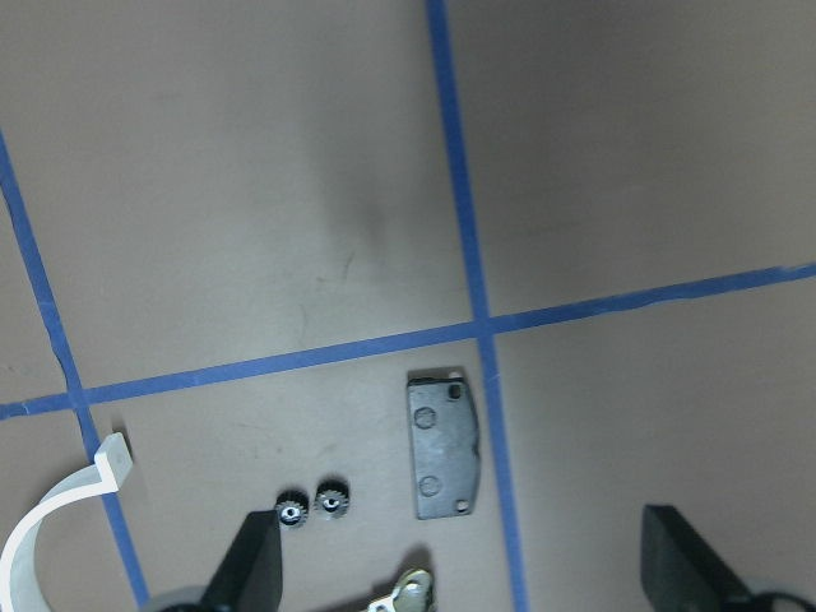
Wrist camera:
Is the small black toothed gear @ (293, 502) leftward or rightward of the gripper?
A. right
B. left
B

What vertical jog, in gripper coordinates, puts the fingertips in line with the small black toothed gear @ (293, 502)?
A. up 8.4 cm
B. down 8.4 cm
B

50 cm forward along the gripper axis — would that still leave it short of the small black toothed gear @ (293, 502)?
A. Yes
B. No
B

